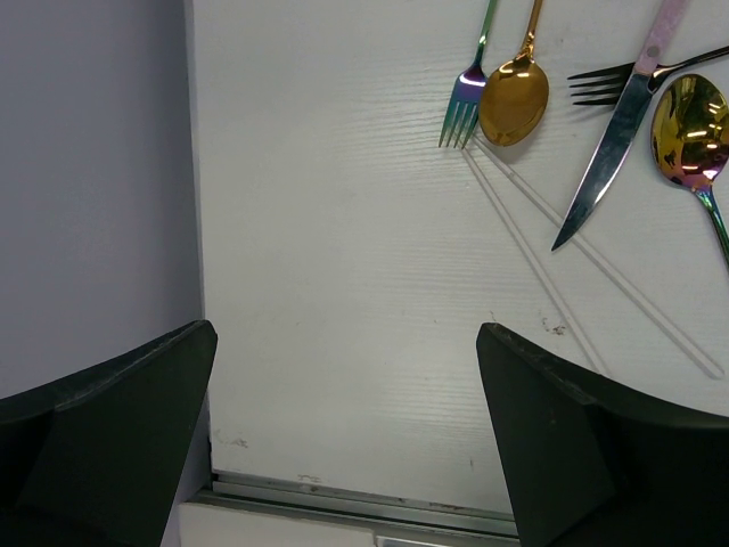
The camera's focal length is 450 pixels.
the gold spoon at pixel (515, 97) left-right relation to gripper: right
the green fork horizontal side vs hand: right
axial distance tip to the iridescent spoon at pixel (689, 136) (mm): 143
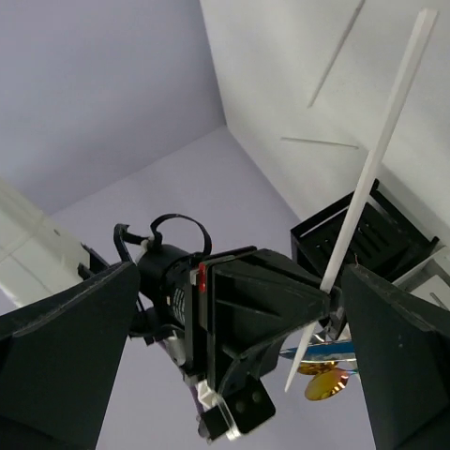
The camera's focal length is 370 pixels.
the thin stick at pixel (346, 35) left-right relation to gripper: right
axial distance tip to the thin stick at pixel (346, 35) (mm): 302
